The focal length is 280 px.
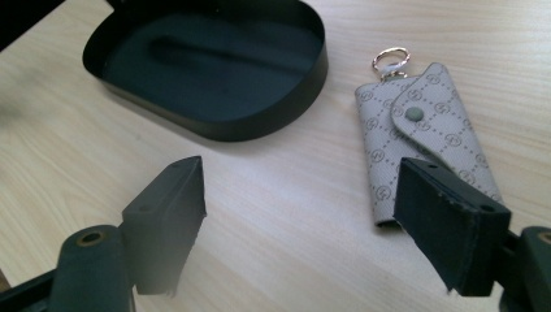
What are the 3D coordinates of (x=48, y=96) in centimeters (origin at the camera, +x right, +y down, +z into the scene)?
(-27.8, -7.2, 34.4)

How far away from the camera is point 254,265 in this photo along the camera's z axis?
181 millimetres

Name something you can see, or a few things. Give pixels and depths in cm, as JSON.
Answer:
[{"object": "key pouch", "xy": [416, 143], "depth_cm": 16.8}]

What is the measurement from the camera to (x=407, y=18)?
0.25 metres

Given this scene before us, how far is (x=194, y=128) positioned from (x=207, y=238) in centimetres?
9.1

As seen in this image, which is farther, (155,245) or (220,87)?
(220,87)

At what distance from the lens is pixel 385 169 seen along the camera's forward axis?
16.9 centimetres

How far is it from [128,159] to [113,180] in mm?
22

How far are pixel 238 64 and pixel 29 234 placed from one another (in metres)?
0.24

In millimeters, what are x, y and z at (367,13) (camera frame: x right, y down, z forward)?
(89, -137, 271)

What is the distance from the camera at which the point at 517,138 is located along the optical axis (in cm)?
17.7

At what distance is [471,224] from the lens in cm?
6.4

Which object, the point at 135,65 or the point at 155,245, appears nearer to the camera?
the point at 155,245

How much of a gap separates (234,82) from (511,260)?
242 millimetres

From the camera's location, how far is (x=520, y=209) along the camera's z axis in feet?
0.52

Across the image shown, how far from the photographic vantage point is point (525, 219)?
0.509 ft

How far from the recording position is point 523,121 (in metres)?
0.18

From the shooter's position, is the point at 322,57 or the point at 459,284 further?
the point at 322,57
